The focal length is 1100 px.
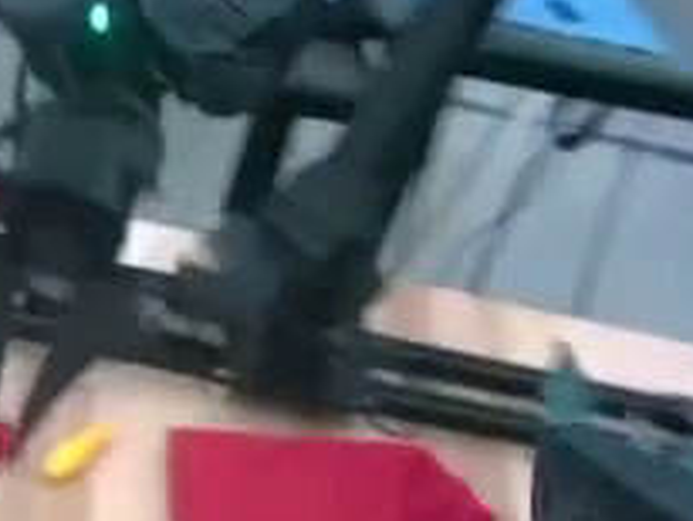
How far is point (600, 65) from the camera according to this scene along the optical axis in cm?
119.0

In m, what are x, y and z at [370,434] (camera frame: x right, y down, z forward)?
(0.014, 0.132, 0.845)

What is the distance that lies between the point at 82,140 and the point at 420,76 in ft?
0.962

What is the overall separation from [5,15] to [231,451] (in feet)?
1.258

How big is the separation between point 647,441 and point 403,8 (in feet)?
1.388

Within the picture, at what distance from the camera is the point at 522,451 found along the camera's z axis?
88.6cm

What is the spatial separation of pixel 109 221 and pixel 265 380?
365 mm

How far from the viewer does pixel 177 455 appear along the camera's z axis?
74.7 cm

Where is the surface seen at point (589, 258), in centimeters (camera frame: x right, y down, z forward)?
(59.3, -0.3, 292.3)

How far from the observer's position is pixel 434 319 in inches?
38.23

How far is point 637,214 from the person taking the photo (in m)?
3.178

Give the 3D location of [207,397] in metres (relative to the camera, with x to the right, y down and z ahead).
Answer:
(-0.105, 0.103, 0.816)

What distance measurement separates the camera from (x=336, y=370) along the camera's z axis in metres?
0.834

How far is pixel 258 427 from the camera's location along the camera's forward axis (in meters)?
0.809

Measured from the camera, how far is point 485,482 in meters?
0.848

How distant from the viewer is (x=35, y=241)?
476 mm
